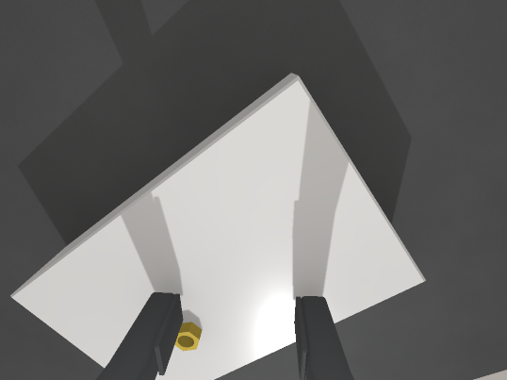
fingertip plane to the spot at (42, 116) ... 4.2 cm
sideways and up-down TCP shift to the nut ... left 2.2 cm, down 2.1 cm
gripper move toward the box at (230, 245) ... left 0.2 cm, up 2.3 cm, forward 0.5 cm
hand lateral shift for the spot at (42, 116) ... left 8.3 cm
the spot at (42, 116) height off gripper centerline, wrist view ... up 6.0 cm
